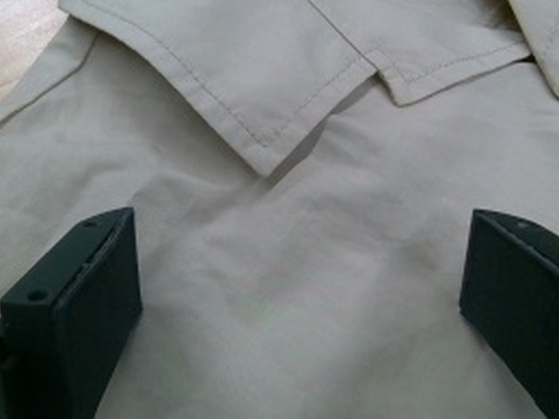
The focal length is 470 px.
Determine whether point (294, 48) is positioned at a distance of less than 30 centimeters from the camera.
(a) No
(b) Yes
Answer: (b) Yes
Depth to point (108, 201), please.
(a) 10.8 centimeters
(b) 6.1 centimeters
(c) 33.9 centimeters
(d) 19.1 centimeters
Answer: (a) 10.8 centimeters
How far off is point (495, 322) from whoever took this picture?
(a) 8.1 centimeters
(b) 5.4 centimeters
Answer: (a) 8.1 centimeters
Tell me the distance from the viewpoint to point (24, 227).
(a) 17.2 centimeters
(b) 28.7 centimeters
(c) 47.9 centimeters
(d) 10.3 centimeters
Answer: (d) 10.3 centimeters
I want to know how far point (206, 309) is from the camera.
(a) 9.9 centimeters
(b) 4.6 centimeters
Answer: (a) 9.9 centimeters
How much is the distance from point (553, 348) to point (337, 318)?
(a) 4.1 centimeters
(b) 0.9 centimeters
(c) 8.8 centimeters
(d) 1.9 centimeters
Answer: (a) 4.1 centimeters
